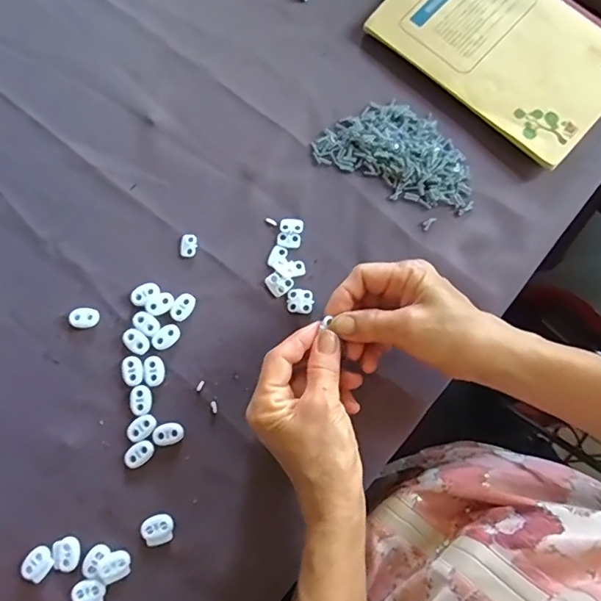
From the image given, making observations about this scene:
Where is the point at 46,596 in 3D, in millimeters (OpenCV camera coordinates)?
(-179, 209, 345)

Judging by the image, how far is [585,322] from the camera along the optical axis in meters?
0.88

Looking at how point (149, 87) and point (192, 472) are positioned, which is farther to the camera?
point (149, 87)

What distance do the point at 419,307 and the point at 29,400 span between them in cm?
30.3

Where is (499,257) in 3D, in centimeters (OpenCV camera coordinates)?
(16.3, -3.5, 40.0)

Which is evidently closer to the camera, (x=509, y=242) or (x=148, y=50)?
(x=509, y=242)

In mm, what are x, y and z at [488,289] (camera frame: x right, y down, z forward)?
(152, -9, 393)

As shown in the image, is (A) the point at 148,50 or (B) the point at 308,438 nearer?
(B) the point at 308,438

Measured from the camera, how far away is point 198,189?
415 millimetres

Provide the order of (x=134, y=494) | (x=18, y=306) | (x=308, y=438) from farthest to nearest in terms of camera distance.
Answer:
1. (x=18, y=306)
2. (x=134, y=494)
3. (x=308, y=438)

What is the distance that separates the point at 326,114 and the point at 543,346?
26.2 cm

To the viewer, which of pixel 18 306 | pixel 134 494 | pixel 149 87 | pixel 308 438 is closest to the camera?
pixel 308 438

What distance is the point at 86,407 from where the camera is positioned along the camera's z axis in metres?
0.38

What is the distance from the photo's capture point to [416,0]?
441 millimetres

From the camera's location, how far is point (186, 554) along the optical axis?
0.35 metres

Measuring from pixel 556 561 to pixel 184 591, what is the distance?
24.1 cm

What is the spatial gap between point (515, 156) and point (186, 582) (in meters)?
0.42

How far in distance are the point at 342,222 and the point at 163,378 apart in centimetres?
18.9

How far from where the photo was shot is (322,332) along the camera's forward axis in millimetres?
332

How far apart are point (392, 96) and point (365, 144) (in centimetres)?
5.6

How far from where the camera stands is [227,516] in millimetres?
354

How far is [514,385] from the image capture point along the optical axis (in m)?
0.32

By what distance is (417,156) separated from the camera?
411mm
